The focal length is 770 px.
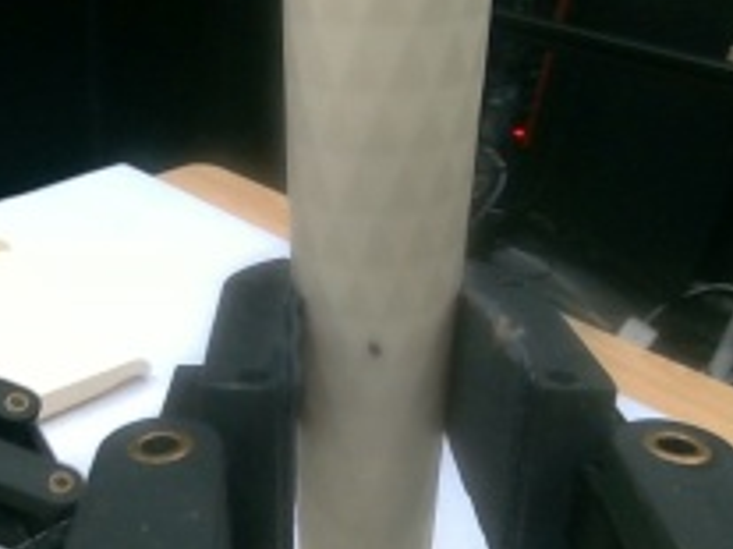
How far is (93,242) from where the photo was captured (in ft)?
1.77

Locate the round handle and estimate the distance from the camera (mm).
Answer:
(384, 146), 83 mm

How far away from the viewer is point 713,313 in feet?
5.78

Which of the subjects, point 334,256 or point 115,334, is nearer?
point 334,256

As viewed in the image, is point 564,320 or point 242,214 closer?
point 564,320

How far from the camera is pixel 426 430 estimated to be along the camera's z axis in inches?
3.90

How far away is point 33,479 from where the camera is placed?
15.3 centimetres

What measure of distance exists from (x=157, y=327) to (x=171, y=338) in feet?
0.05

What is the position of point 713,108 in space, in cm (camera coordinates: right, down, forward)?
(71.9, -34.5, 167.1)

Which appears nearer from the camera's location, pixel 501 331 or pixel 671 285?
pixel 501 331

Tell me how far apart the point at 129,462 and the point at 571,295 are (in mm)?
1944

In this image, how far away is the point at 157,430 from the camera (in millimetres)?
73

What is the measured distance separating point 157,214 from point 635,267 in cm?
153.3

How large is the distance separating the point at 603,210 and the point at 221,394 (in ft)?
6.40

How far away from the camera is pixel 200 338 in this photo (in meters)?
0.46

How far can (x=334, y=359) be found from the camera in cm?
9.3

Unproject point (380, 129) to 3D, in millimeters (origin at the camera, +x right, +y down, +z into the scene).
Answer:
(1, -15, 82)

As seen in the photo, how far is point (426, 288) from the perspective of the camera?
0.09m
